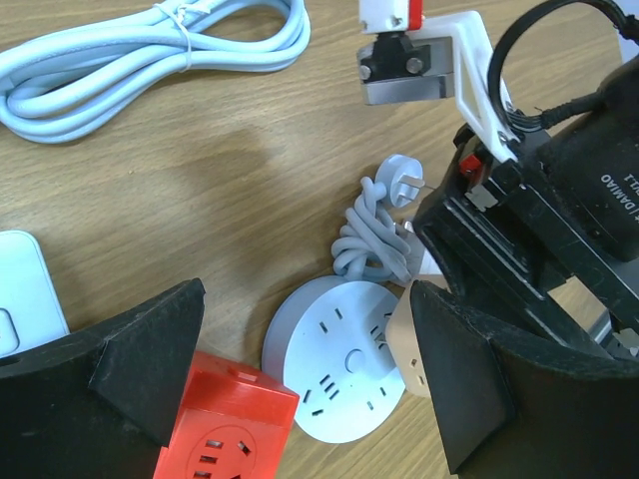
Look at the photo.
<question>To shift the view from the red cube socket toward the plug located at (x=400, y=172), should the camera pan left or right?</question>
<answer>Right</answer>
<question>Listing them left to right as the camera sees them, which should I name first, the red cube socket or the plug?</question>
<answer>The red cube socket</answer>
